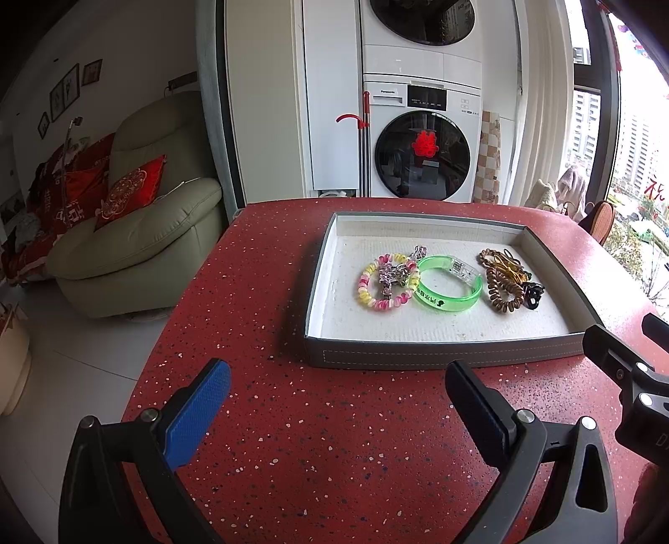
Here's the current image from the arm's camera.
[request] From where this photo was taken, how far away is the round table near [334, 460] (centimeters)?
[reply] 14 centimeters
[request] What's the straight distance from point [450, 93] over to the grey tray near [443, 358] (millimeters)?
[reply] 1266 millimeters
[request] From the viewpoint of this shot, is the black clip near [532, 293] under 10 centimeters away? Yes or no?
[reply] no
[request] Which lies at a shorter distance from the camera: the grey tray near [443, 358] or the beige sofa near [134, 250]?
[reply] the grey tray
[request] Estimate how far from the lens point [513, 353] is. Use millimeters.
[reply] 165 millimeters
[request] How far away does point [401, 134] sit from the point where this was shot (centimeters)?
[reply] 103 centimeters
